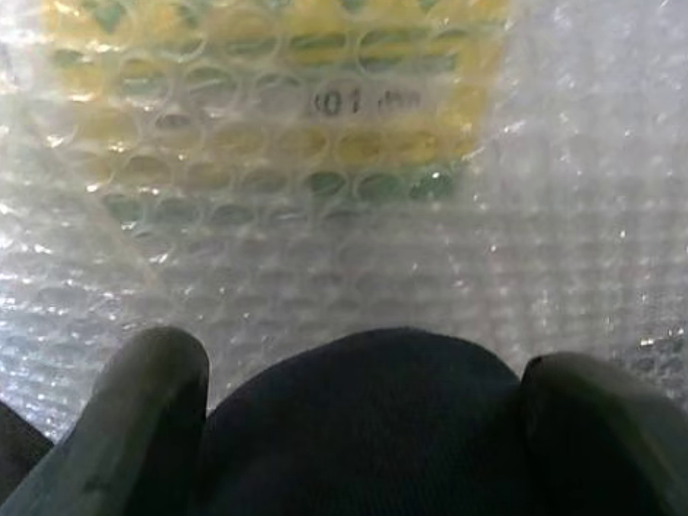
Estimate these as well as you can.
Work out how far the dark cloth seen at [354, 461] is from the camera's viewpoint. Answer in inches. about 3.3 inches
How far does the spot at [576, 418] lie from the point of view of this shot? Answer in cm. about 8.1 centimeters
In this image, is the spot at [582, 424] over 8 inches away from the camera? no
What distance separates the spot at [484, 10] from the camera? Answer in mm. about 93 millimeters
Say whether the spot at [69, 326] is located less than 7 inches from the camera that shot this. yes
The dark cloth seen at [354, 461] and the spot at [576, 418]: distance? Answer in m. about 0.030 meters
